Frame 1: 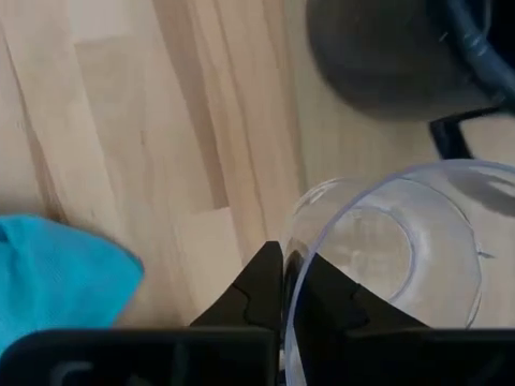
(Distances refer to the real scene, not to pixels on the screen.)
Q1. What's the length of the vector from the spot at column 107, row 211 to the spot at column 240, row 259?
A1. 12.2 centimeters

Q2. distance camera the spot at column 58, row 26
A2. 26.5 centimeters

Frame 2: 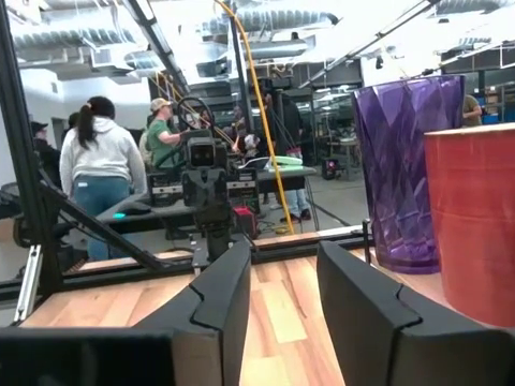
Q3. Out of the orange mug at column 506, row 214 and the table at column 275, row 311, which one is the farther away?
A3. The table

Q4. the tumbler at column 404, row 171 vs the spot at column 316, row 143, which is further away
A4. The spot at column 316, row 143

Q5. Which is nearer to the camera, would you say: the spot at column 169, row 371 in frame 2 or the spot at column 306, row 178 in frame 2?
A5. The spot at column 169, row 371 in frame 2

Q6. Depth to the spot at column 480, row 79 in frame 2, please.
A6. 464.2 centimeters

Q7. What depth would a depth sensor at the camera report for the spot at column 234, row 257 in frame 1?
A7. 31.5 centimeters

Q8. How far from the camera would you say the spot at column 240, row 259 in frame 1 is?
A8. 31.7 centimeters

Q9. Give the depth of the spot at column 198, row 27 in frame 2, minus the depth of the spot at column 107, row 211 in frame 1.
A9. 384.8 centimeters

